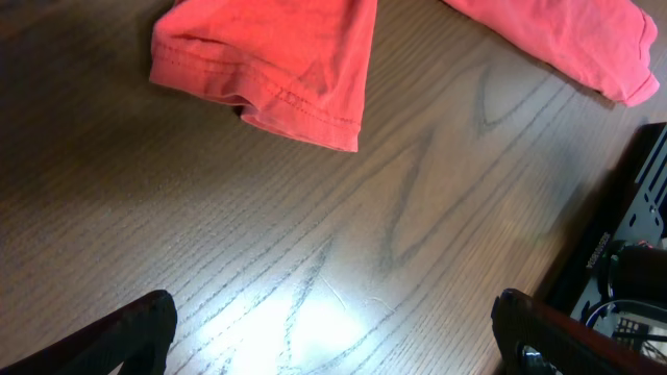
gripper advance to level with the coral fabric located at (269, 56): 0.132 m.
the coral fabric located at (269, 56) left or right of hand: Left.
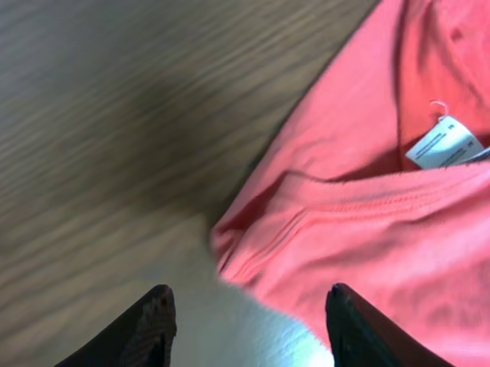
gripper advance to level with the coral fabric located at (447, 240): 0.078 m.
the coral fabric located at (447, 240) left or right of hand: Right.
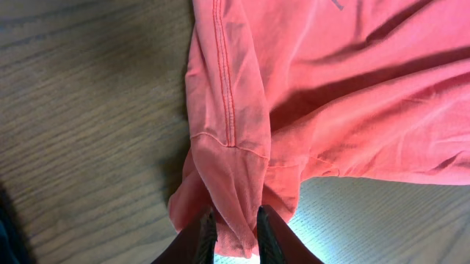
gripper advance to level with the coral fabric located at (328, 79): 0.162 m.
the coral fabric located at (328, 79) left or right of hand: Right.
